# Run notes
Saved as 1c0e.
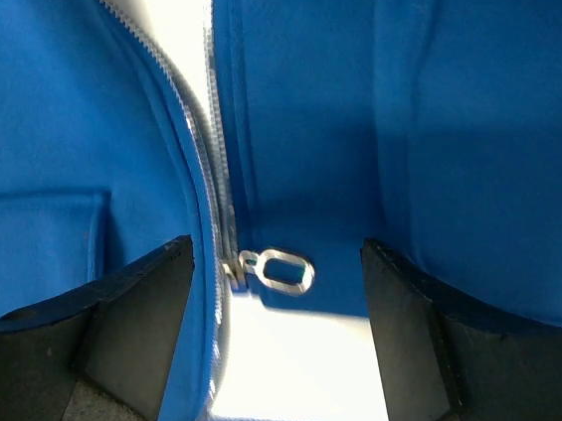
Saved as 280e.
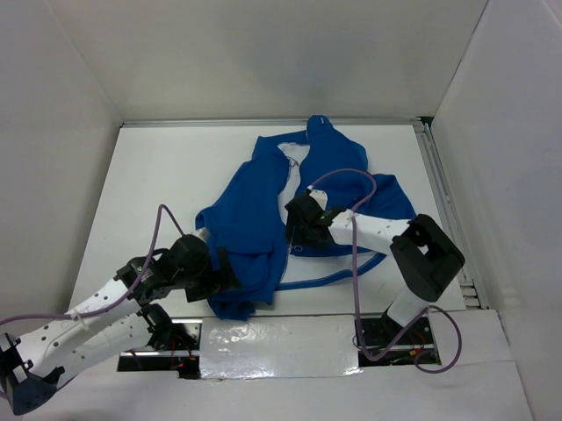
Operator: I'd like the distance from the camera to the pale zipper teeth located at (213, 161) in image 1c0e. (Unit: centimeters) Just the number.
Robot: 15.4
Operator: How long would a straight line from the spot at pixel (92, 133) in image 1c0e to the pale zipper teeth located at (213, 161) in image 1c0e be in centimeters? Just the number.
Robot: 5.2
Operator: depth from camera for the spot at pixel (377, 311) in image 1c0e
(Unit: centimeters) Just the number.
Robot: 12.5
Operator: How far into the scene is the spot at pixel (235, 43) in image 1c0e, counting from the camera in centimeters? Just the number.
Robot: 13.3
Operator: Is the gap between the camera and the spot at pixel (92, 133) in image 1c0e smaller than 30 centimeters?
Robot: Yes.
